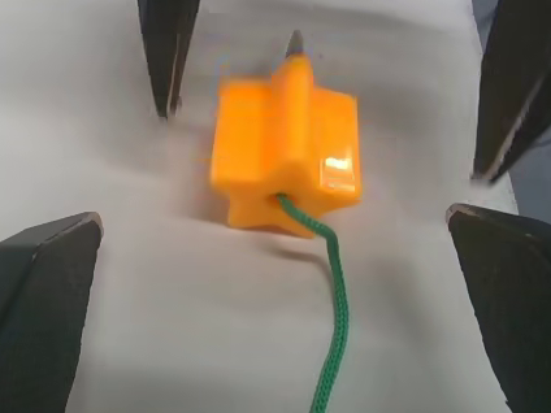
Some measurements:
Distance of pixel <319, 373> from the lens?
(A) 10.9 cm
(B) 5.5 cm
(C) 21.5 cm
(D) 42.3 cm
A
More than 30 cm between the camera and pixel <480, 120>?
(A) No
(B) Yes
A
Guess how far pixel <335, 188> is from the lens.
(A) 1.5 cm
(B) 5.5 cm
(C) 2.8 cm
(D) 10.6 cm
D
